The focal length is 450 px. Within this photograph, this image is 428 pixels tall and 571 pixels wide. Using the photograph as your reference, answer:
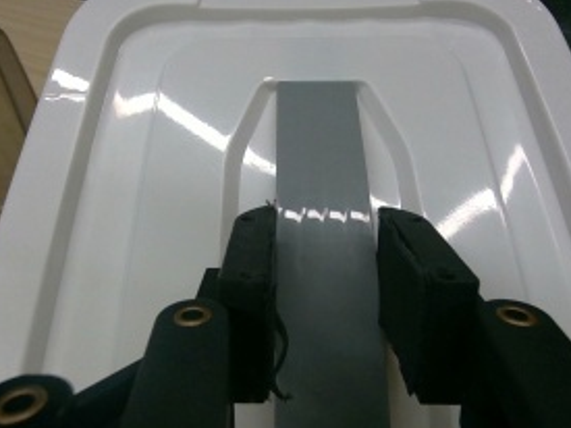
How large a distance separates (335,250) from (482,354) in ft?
0.172

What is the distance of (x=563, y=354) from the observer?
0.201ft

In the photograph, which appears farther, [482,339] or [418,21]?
[418,21]

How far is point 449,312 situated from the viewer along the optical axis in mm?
74

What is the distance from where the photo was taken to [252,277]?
0.254 ft

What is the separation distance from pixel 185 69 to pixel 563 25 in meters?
1.769

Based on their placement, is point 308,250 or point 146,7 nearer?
point 308,250

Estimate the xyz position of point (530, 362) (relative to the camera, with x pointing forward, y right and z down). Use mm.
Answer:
(60, 33, 20)

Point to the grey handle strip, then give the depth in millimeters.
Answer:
(320, 235), 120 millimeters

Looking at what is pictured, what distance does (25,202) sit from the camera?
0.144 m

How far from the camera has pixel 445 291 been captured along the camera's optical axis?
7.3 cm

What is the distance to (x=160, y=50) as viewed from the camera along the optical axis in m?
0.193

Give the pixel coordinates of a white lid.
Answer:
(138, 173)

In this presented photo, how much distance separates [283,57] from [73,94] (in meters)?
0.085

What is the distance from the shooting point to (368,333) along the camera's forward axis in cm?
9.8

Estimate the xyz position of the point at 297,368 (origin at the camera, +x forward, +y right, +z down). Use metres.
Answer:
(0.095, 0.003, 0.032)

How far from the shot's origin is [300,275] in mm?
111

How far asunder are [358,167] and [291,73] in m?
0.065

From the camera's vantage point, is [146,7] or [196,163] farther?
[146,7]
